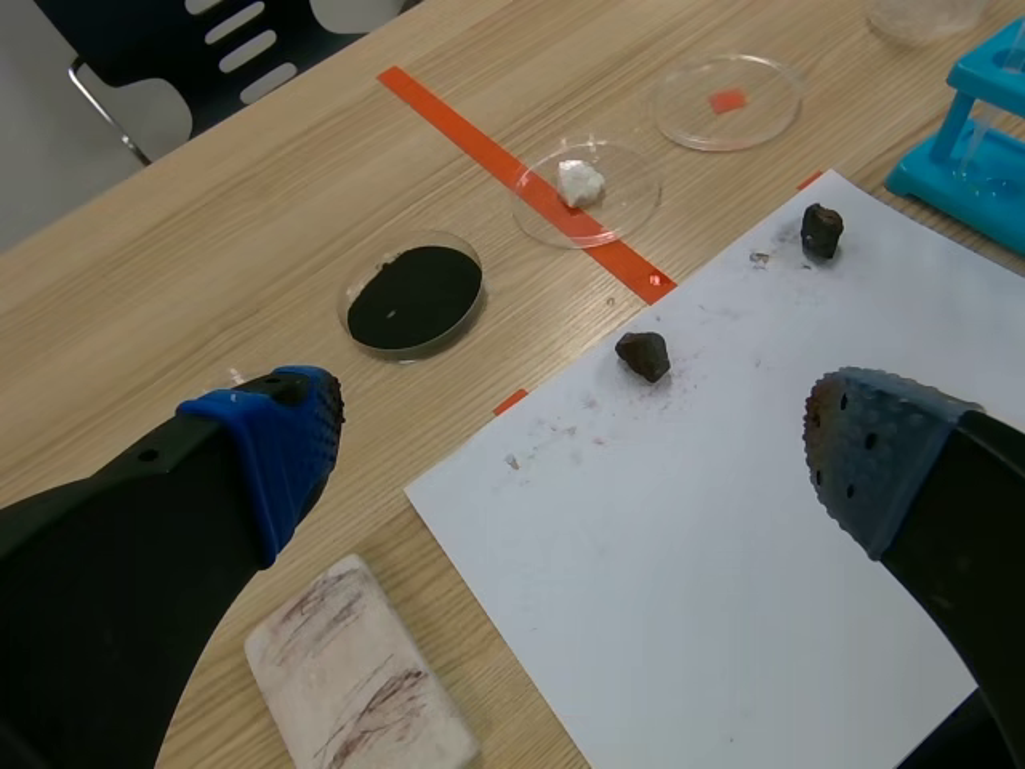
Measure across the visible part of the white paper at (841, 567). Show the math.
Physical size: about 21.2 cm
Edges: (650, 310), (949, 712)
Size in the image = sqrt((949 - 650)^2 + (712 - 310)^2) = 501 px
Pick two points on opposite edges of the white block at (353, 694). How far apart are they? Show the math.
Physical size: about 6.3 cm
Edges: (283, 740), (419, 653)
Size in the image = sqrt((419 - 283)^2 + (740 - 653)^2) = 161 px
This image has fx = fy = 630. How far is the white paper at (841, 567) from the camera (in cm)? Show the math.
Depth = focal length * physical size / size in the image = 630 * 21.2 / 501 = 26.7 cm
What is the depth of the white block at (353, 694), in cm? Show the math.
Depth = focal length * physical size / size in the image = 630 * 6.3 / 161 = 24.7 cm
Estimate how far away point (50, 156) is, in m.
0.940
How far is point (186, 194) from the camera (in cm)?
47.6
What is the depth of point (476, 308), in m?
0.361
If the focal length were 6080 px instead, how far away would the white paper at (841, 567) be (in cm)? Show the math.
Depth = focal length * physical size / size in the image = 6080 * 21.2 / 501 = 257.3 cm
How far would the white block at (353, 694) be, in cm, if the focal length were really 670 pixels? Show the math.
Depth = focal length * physical size / size in the image = 670 * 6.3 / 161 = 26.2 cm
